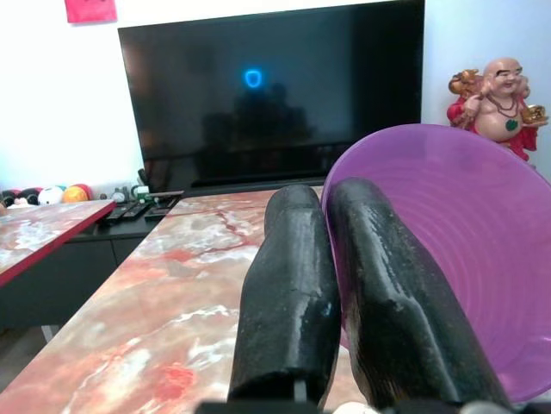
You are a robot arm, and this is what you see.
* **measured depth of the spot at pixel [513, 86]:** 48 in.
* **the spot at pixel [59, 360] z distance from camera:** 14 in.
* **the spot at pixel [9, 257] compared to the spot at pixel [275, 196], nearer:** The spot at pixel [275, 196].
